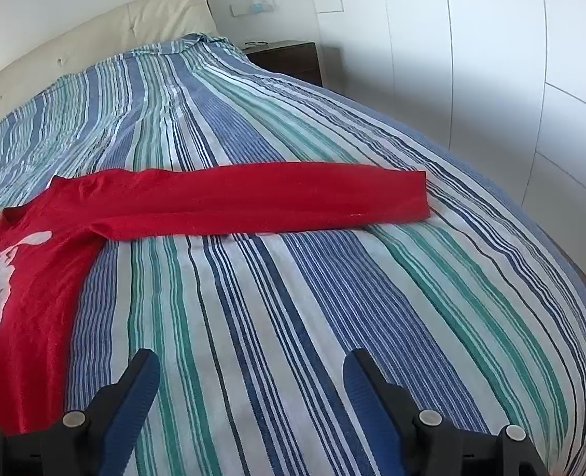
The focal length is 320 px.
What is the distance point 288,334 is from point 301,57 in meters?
1.603

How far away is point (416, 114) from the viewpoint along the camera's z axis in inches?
48.41

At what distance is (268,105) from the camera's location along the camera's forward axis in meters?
0.492

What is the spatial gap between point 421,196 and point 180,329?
8.48 inches

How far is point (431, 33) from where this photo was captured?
90.8 centimetres

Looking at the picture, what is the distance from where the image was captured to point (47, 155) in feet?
2.623

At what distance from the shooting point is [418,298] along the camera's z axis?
0.193 m

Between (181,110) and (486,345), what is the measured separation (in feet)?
2.192

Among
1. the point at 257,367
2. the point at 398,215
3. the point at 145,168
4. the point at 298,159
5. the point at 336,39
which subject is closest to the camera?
the point at 257,367

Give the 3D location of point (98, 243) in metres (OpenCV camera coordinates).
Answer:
(-0.205, 0.002, 0.294)

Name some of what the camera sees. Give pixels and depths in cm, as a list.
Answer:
- striped bedspread (246, 330): 19.4 cm

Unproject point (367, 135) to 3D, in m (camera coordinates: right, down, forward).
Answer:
(0.090, -0.121, 0.359)

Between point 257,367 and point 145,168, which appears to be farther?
point 145,168

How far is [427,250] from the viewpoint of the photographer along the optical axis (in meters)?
0.220

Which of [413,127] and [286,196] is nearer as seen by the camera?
[286,196]

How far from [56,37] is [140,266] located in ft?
5.803

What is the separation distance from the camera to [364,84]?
1.528 metres

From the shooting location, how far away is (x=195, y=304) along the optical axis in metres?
0.215
